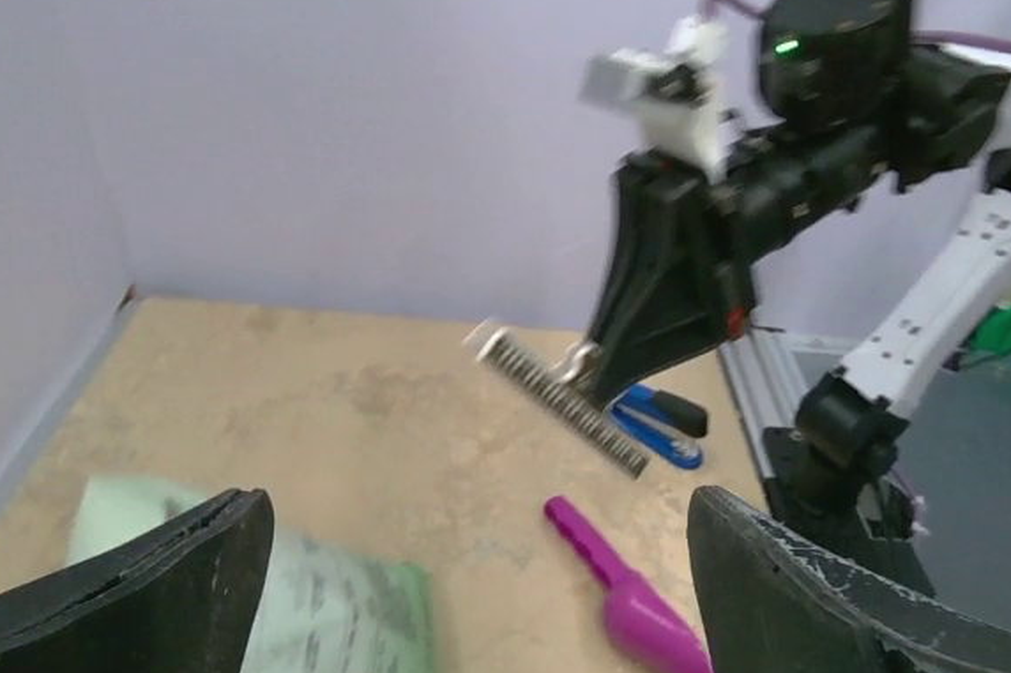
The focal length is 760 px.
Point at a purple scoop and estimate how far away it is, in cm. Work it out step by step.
Pixel: (651, 633)
Edges: (605, 626), (649, 585)
Span in the image = sqrt((649 - 605)**2 + (626 - 585)**2) = 60 px
True span ~ 4.7 cm
Depth = focal length * true span / span in the image = 760 * 4.7 / 60 = 59.5 cm
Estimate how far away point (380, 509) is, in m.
0.702
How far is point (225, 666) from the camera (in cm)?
12.4
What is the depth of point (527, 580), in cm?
65.9
